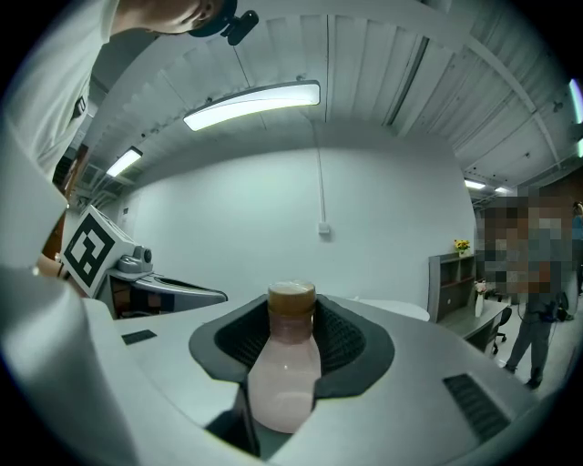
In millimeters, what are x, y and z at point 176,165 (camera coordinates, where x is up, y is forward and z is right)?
(1026, 1649, -1810)

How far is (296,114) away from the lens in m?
1.286

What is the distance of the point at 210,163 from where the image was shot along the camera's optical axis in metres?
1.505

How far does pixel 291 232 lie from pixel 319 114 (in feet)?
4.536

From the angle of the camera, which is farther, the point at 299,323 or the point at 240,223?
the point at 240,223

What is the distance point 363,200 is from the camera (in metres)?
1.154

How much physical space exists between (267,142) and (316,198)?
911 mm

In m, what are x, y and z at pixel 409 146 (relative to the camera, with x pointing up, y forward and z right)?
(0.991, 1.165, 1.364)

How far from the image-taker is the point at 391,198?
3.662ft

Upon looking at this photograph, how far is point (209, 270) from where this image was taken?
127.4 centimetres

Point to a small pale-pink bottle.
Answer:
[284,369]

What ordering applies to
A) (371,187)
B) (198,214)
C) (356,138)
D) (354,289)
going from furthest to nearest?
(198,214)
(356,138)
(371,187)
(354,289)

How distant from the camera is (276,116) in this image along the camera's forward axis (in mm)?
1308

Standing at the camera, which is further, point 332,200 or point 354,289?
point 332,200

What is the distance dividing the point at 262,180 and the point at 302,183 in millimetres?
409

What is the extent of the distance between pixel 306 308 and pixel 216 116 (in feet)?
4.901

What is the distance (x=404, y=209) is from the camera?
1082 millimetres

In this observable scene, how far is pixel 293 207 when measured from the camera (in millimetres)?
1235
